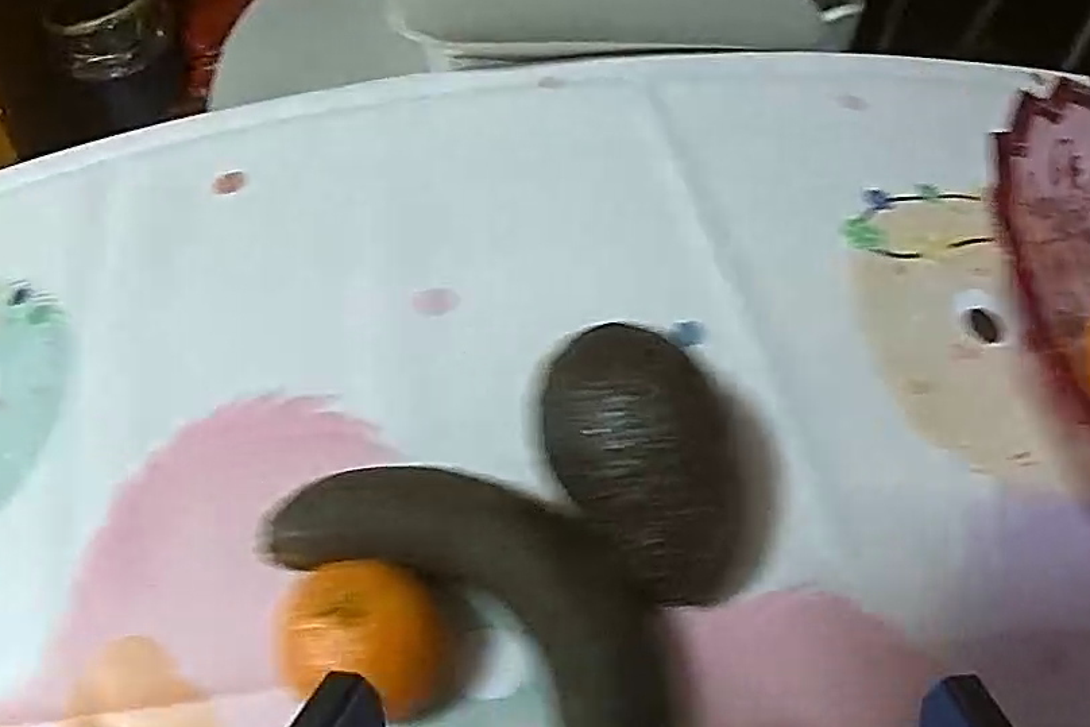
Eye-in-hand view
the dark avocado at (634,428) width, estimated:
2.0 inches
length (the dark avocado at (634,428)):
3.1 inches
